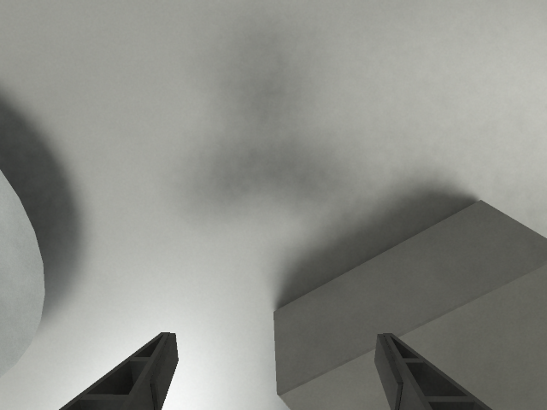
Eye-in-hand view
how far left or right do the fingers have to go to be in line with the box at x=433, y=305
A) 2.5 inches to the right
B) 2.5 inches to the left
A
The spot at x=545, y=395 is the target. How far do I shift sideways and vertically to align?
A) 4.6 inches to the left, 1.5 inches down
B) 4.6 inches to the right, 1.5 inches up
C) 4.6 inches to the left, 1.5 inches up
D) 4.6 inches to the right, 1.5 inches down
D
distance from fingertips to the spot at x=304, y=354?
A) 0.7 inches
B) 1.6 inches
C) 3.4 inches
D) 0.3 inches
B
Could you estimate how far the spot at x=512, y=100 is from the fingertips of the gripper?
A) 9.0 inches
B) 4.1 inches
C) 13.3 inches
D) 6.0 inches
D
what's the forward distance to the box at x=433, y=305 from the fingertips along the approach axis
0.8 inches
